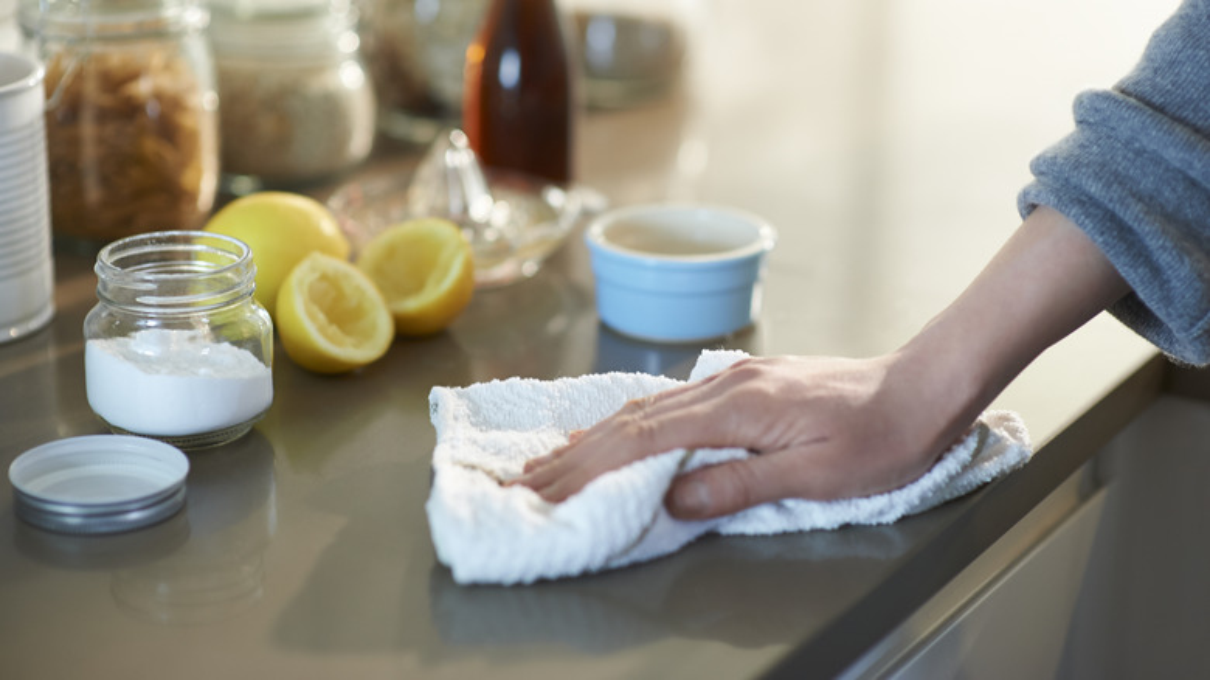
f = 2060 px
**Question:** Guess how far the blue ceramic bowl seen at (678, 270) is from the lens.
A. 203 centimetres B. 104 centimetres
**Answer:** B

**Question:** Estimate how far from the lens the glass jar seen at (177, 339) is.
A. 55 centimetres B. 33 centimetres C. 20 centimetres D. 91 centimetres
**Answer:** D

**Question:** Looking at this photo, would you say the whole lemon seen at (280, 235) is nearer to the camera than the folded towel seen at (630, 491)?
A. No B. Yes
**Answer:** A

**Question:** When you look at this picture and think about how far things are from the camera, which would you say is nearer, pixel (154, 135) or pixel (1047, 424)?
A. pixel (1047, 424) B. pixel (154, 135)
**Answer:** A

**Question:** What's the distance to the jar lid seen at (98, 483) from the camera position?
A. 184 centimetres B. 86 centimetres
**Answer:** B

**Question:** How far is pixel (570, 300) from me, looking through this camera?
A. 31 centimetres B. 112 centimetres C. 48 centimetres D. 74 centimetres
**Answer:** B

